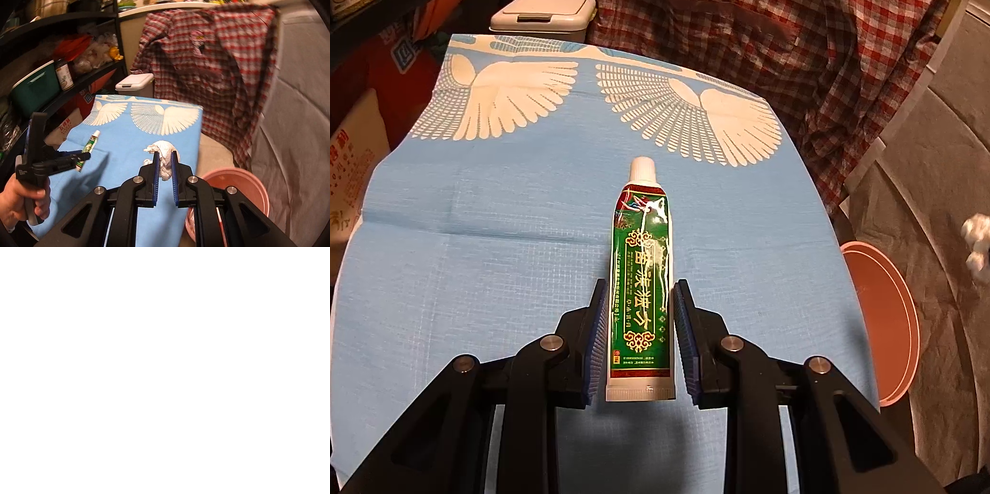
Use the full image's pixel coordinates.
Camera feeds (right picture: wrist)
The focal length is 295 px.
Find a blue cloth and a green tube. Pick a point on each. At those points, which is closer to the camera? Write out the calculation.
Blue cloth: pixel (476, 214), depth ≈ 20.4 cm
Green tube: pixel (640, 266), depth ≈ 12.4 cm
Depths: 12.4 < 20.4
Closer: green tube
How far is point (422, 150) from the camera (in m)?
0.221
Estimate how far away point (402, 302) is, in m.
0.150
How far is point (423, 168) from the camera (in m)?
0.207
